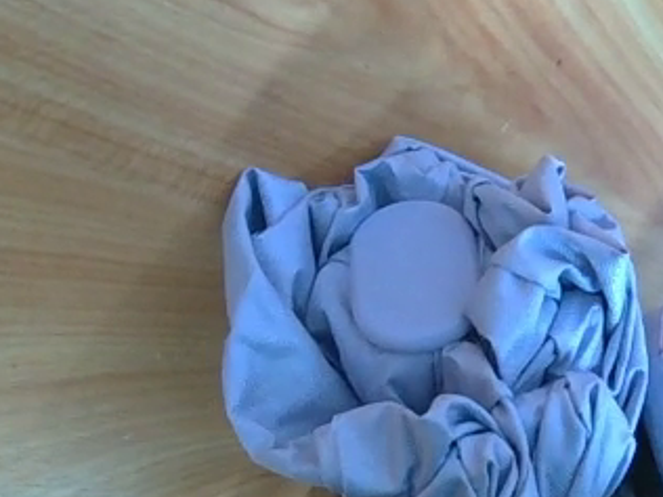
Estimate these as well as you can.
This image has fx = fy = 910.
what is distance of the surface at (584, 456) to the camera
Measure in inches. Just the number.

4

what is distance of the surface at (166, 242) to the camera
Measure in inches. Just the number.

4

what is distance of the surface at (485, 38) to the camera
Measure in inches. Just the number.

5

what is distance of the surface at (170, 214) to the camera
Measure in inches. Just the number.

4

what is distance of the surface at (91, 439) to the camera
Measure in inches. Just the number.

5

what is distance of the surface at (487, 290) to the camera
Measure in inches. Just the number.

4

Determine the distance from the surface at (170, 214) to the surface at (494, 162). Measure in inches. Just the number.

2

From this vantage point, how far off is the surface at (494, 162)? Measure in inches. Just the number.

5

